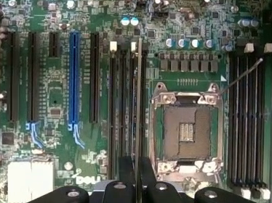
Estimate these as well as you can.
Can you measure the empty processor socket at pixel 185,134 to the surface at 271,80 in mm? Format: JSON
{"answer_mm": 107}
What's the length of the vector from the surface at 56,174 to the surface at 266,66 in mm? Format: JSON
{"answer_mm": 244}
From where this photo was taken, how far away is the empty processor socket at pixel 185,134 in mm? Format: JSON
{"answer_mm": 303}
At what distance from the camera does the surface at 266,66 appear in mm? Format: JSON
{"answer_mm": 308}
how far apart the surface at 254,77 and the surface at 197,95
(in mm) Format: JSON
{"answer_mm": 63}
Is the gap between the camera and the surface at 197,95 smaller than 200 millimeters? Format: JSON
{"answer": false}
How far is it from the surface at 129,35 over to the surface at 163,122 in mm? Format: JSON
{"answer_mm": 95}
